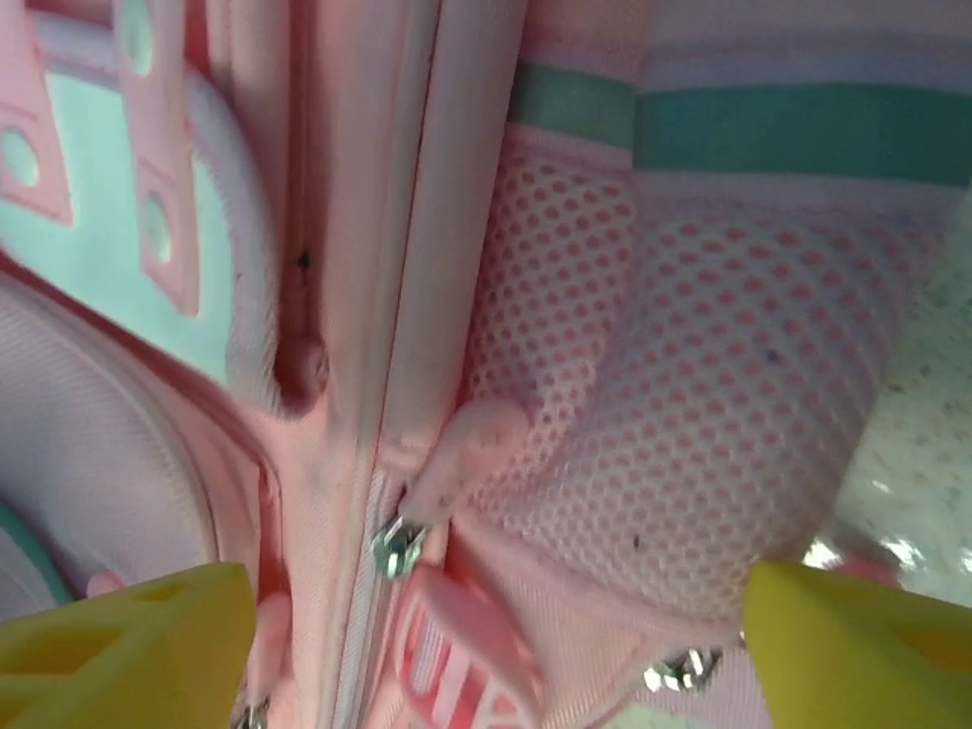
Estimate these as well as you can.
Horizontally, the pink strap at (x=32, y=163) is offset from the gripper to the left.
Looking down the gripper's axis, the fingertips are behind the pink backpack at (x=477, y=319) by 0.030 m.
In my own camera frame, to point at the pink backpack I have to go up.
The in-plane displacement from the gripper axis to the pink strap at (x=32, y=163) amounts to 0.108 m left and 0.055 m up.
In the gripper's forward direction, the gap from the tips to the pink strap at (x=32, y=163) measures 0.075 m.
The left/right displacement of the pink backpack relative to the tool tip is 0.003 m left.
